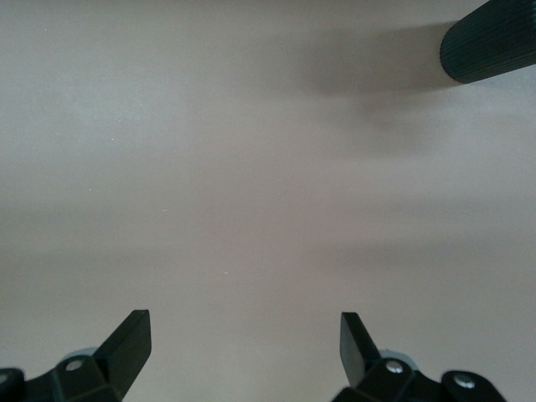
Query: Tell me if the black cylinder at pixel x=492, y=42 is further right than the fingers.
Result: Yes.
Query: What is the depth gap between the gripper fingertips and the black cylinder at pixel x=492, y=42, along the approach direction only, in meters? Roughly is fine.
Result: 0.24 m forward.
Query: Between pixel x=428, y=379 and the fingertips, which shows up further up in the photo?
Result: The fingertips.
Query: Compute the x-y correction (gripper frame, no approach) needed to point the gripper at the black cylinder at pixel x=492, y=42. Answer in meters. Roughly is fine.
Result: 0.27 m right; 0.22 m up.
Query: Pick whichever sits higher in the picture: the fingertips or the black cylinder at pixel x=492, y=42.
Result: The black cylinder at pixel x=492, y=42.
